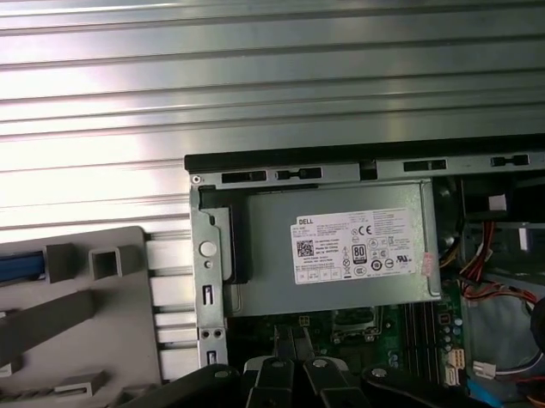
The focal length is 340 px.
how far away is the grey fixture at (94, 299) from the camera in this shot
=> In camera coordinates, the grey fixture at (94, 299) has a depth of 14.2in.
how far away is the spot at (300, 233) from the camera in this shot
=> In camera coordinates, the spot at (300, 233) has a depth of 8.5in.
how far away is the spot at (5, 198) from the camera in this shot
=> In camera coordinates, the spot at (5, 198) has a depth of 14.6in.
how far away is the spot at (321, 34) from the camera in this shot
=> In camera coordinates, the spot at (321, 34) has a depth of 15.2in.
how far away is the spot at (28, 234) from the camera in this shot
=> In camera coordinates, the spot at (28, 234) has a depth of 14.5in.
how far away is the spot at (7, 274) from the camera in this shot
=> In camera coordinates, the spot at (7, 274) has a depth of 11.1in.
